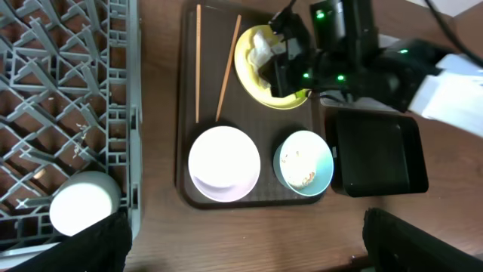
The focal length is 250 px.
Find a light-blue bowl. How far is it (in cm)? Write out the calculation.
Position in the image: (304, 140)
Opposite edges: (291, 189), (318, 136)
Size in pixels = √((318 - 291)² + (189 - 136)²) = 59 px
Physical size ≈ 11.6 cm
Depth = focal length × physical size / size in pixels = 250 × 11.6 / 59 = 49.2 cm
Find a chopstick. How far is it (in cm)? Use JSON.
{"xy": [238, 18], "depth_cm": 50.9}
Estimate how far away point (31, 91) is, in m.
0.344
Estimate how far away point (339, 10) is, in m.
0.288
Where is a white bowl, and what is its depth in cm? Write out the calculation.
Position in the image: (223, 159)
Opposite edges: (224, 126), (224, 201)
Size in pixels = 201 - 126 = 75 px
Physical size ≈ 12.0 cm
Depth = focal length × physical size / size in pixels = 250 × 12.0 / 75 = 40.0 cm
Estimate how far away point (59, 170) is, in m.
0.337
